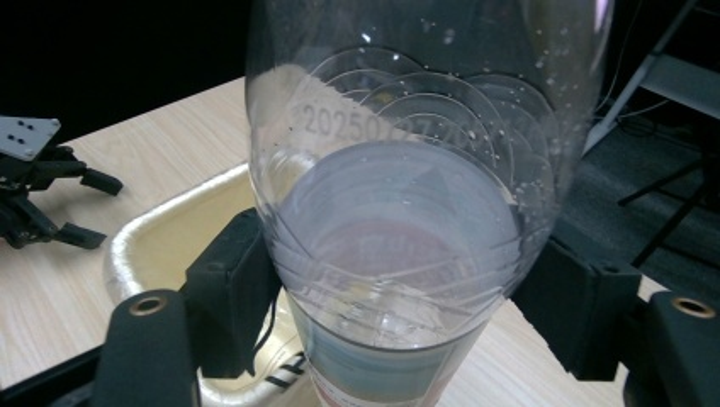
Please report the distance between the lens and the point at <708, 234>.
1) 132 centimeters
2) 76 centimeters
Answer: 1) 132 centimeters
Is distance camera to the point at <629, 250> smaller than 200 centimeters?
1) No
2) Yes
Answer: 2) Yes
Identify the one closer to the camera: the point at <226, 217> or the point at <646, 387>.
1) the point at <646, 387>
2) the point at <226, 217>
Answer: 1) the point at <646, 387>
Of the point at <151, 236> and the point at <601, 328>, which has the smaller depth?
1) the point at <601, 328>
2) the point at <151, 236>
Answer: 1) the point at <601, 328>
how far away is the point at <651, 73> from the camera in this shot
1) 22 centimeters
2) 155 centimeters
3) 80 centimeters
4) 42 centimeters
Answer: 2) 155 centimeters
